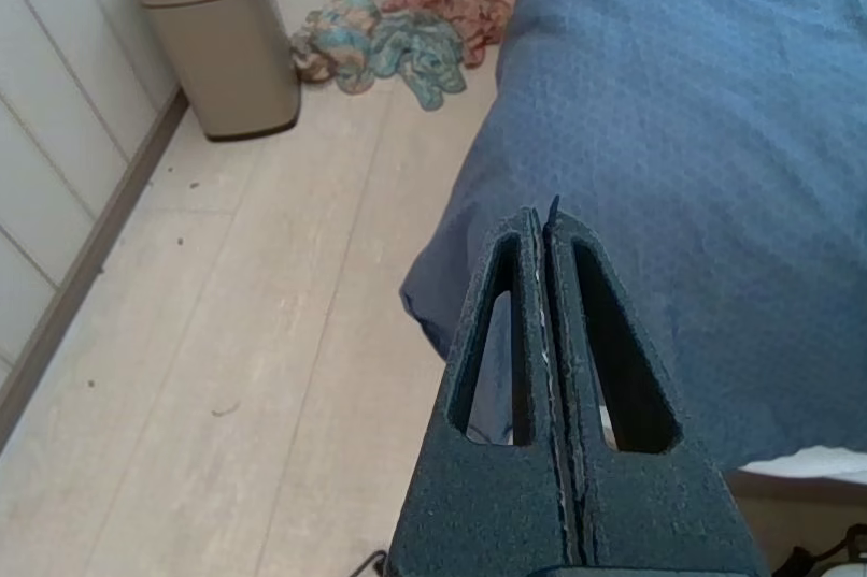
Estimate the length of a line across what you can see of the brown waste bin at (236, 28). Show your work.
Real size: about 19.2 cm
Endpoints: (167, 53), (279, 14)
Size in pixels = sqrt((279 - 167)^2 + (53 - 14)^2) = 119 px
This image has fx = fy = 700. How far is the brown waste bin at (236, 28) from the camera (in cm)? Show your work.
Depth = focal length * real size / size in pixels = 700 * 19.2 / 119 = 112.9 cm
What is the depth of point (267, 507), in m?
0.90
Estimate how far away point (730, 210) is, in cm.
35.1
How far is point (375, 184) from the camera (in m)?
1.20
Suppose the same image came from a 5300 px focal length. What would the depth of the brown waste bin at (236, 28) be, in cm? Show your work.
Depth = focal length * real size / size in pixels = 5300 * 19.2 / 119 = 855.1 cm
